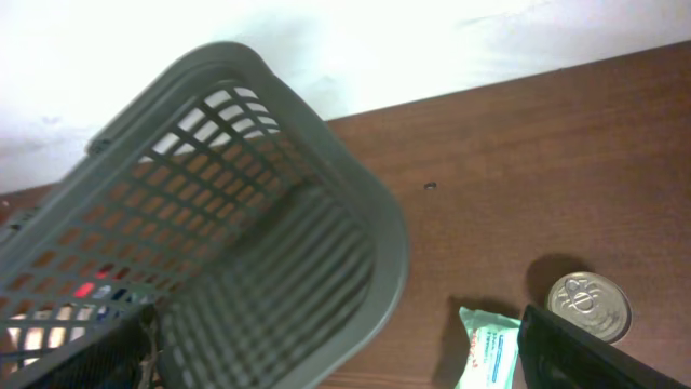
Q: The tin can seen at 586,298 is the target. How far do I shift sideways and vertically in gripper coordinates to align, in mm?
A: Right 259 millimetres; down 185 millimetres
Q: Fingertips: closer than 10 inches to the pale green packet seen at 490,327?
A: No
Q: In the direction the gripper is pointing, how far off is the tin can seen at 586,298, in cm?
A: 22.0 centimetres
